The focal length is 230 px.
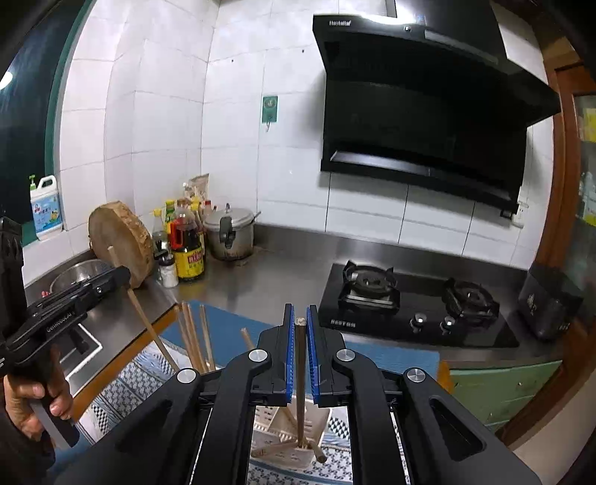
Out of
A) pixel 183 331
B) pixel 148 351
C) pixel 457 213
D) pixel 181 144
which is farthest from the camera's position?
pixel 181 144

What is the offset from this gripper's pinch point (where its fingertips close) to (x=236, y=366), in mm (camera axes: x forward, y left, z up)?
(-55, 23, -5)

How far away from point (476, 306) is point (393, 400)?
854 mm

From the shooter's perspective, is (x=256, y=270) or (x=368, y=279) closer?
(x=368, y=279)

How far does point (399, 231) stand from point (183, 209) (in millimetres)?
855

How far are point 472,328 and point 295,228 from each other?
0.823 m

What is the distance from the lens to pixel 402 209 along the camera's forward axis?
873 millimetres

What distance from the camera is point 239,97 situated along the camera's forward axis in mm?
859

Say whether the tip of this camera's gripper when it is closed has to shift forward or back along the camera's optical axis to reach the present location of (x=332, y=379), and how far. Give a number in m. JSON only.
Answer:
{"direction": "back", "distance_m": 0.056}

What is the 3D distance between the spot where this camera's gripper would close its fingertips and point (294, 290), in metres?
0.656

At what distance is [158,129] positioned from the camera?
703 millimetres

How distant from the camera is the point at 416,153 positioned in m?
0.707

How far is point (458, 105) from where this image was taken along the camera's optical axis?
561mm

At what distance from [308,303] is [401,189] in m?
0.586

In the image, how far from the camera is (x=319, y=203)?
96.3cm

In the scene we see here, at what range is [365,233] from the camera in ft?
3.138

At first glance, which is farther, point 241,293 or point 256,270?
point 256,270

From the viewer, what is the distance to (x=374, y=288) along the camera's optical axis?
2.374 ft

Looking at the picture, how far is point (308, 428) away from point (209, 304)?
0.528 m

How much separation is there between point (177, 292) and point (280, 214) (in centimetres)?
56.0

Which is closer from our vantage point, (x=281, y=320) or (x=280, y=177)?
(x=281, y=320)

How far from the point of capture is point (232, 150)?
3.179ft

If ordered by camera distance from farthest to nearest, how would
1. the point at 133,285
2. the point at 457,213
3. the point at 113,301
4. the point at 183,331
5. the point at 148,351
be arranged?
the point at 457,213 → the point at 133,285 → the point at 113,301 → the point at 148,351 → the point at 183,331

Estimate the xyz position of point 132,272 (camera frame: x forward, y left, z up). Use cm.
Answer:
(63.3, 56.1, -6.2)

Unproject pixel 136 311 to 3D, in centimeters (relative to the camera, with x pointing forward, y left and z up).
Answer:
(57.8, 50.7, -18.1)

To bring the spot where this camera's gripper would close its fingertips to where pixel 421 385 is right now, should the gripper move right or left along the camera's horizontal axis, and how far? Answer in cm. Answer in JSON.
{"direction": "right", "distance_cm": 4.2}

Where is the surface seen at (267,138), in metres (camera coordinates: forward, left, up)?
(0.908, 0.130, 0.503)
